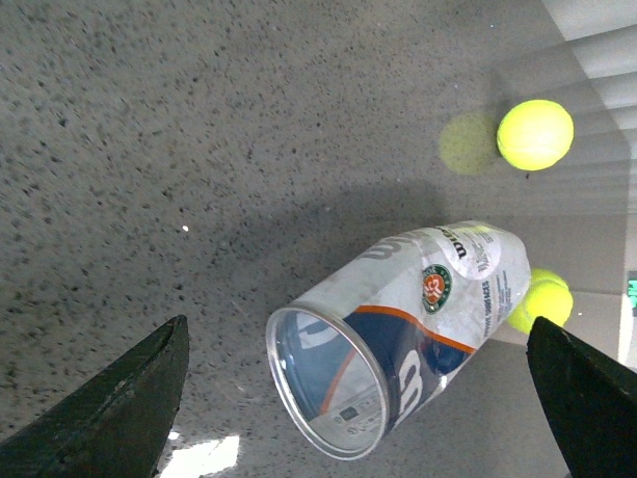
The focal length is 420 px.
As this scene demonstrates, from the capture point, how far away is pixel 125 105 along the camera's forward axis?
0.163m

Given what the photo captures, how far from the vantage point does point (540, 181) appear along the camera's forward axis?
1.764ft

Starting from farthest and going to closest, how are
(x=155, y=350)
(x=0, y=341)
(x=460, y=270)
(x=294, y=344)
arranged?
(x=460, y=270), (x=294, y=344), (x=0, y=341), (x=155, y=350)

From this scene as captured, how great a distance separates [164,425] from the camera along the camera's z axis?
0.288 ft

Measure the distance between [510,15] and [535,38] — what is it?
3.36 inches

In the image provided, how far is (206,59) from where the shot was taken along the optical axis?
0.623 feet

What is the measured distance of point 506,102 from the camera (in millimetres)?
456

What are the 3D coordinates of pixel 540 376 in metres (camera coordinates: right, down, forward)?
(0.052, 0.032, 0.095)

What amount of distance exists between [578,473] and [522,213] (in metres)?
0.453

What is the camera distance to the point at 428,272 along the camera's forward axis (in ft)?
0.687

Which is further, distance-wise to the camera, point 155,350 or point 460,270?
point 460,270

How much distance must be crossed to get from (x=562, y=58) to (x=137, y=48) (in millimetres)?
655

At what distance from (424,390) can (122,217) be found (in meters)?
0.156

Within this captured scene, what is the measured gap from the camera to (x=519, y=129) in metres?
0.392

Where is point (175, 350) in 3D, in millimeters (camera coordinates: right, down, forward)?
(-32, 25, 91)

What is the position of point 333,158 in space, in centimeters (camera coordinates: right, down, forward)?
(0.9, -4.8, 25.1)

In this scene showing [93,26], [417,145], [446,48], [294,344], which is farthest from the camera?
[446,48]

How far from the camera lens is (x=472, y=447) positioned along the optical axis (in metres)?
0.405

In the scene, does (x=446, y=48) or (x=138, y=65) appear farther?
(x=446, y=48)

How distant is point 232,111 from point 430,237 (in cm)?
12.2

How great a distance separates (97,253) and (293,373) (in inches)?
4.23

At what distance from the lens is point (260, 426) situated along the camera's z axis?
210 mm

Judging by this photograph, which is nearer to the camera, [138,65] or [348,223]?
[138,65]
